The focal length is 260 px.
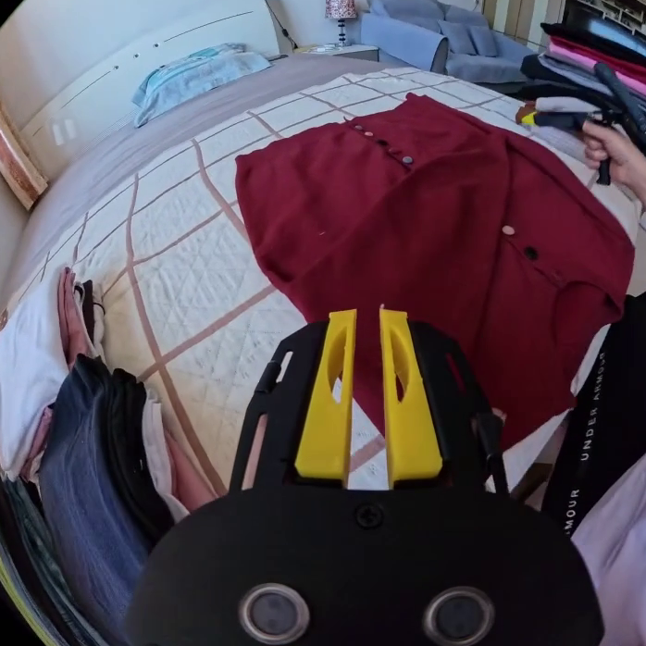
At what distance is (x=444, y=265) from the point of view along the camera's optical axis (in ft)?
0.949

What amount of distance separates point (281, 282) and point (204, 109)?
1.134m

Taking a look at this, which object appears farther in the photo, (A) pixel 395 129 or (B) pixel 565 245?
(A) pixel 395 129

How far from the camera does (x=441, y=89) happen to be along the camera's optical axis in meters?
0.634

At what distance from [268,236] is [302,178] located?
0.142m

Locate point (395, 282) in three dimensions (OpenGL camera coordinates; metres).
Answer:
(0.081, 0.045, -0.283)

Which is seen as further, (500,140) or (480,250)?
(500,140)

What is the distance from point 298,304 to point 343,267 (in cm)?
6.7

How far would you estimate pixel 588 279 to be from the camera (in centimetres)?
24.7

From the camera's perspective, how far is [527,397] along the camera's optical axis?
0.701 feet

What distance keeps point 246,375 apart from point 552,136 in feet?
2.962

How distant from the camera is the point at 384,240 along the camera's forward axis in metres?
0.305

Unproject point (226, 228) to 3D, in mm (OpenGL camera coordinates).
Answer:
(-163, 154, -403)

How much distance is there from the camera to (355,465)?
0.225m

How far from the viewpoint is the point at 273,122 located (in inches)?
23.68

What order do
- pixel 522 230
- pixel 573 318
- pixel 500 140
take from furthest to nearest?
1. pixel 500 140
2. pixel 522 230
3. pixel 573 318

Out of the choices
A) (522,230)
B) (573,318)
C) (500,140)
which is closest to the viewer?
(573,318)

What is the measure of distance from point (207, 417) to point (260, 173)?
0.431 m

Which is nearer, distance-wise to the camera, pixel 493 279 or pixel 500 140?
pixel 493 279

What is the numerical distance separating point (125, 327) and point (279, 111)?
28.91 inches

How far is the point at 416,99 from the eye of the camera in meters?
0.531

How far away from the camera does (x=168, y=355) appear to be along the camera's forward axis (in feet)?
1.022

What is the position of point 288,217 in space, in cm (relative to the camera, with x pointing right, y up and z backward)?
(-5.4, 15.7, -37.0)
